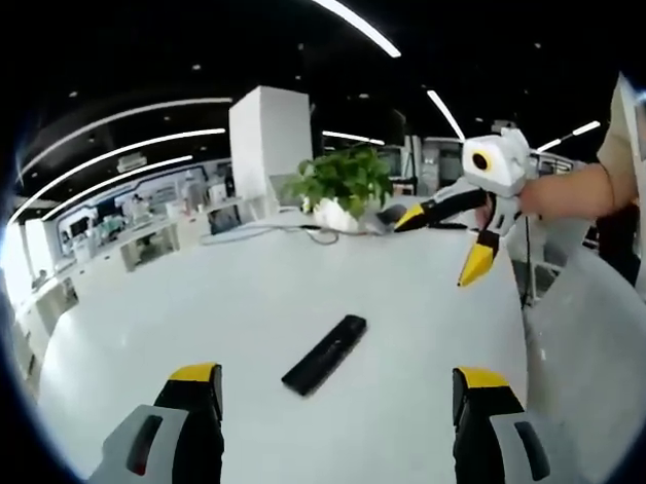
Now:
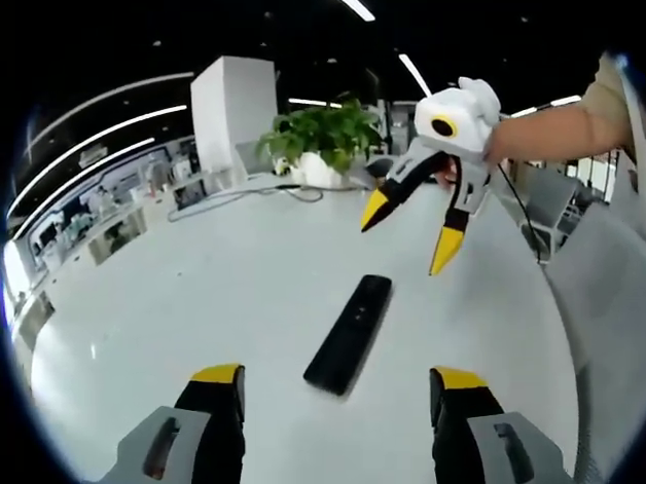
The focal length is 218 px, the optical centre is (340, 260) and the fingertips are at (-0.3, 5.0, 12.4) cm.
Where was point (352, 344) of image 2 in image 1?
[324, 364]
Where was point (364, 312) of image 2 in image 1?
[338, 344]
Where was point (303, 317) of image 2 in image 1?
[295, 340]
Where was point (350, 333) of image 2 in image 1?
[323, 357]
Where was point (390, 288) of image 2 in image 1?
[364, 327]
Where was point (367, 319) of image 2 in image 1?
[340, 347]
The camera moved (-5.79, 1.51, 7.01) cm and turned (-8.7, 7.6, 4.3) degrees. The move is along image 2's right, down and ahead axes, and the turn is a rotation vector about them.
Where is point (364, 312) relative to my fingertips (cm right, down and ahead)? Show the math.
Same point in image 1: (338, 344)
Lens distortion: small
With the camera's turn undone = (338, 344) rotated by (8.7, -7.6, -4.3) degrees = (314, 309)
Parallax in x = 314 - 364 = -50 px
Pixels from centre = 314 - 340 = -26 px
Depth = (focal length * move right - pixels from centre * move ahead) / parallax = (218 * (-5.79) - (-26) * 7.01) / (-50) = (-1262.22 - (-182.26)) / (-50) = -1079.96 / (-50) = 21.6 cm
Right of the camera ~ 2.5 cm
Down from the camera ~ 5.3 cm
From the fingertips = (right, down, depth) - fingertips = (2.5, 5.3, 21.6) - (-0.3, 5.0, 12.4) = (2.8, 0.3, 9.2) cm
Between the fingers? no
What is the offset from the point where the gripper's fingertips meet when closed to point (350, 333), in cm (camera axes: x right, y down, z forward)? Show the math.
Same point in image 1: (323, 357)
Lens distortion: small
With the camera's turn undone = (323, 357) rotated by (8.7, -7.6, -4.3) degrees = (301, 323)
Parallax in x = 301 - 350 = -49 px
Pixels from centre = 301 - 340 = -39 px
Depth = (focal length * move right - pixels from centre * move ahead) / parallax = (218 * (-5.79) - (-39) * 7.01) / (-49) = (-1262.22 - (-273.39)) / (-49) = -988.83 / (-49) = 20.2 cm
Right of the camera ~ 0.9 cm
Down from the camera ~ 7.0 cm
From the fingertips = (right, down, depth) - fingertips = (0.9, 7.0, 20.2) - (-0.3, 5.0, 12.4) = (1.2, 2.0, 7.8) cm
Between the fingers? no
